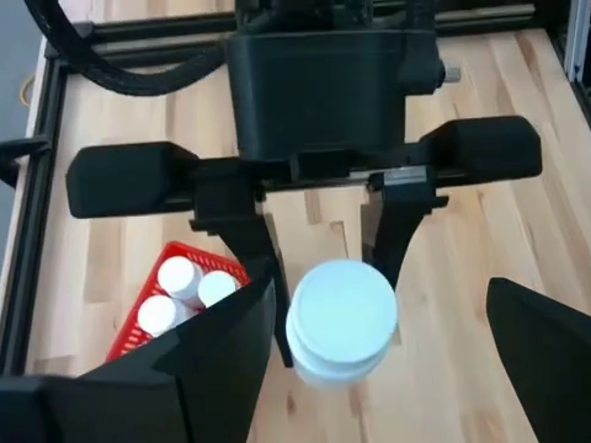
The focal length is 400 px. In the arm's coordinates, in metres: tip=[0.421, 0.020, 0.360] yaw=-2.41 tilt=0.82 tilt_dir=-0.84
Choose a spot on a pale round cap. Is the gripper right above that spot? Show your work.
Pale round cap: pixel (345, 295)
Going straight down, the gripper lands at: (378, 317)
Offset right in the picture ≈ -0.010 m
Offset up in the picture ≈ 0.007 m
Picture right, in the arm's axes = (cos(yaw), sin(yaw)) = (cos(-2.41), sin(-2.41)) = (-0.744, -0.668)
Picture up, in the arm's axes = (-sin(yaw), cos(yaw)) = (0.668, -0.744)
Move = offset right * picture right + offset up * picture up = -0.010 * (-0.744, -0.668) + 0.007 * (0.668, -0.744) = (0.012, 0.001) m
Target = tip + move = (0.421, 0.020) + (0.012, 0.001) = (0.433, 0.021) m
Length of the move = sqrt(0.012^2 + 0.001^2) = 0.012 m
Lined up (within 0.02 m)? 0.012 < 0.02, so yes
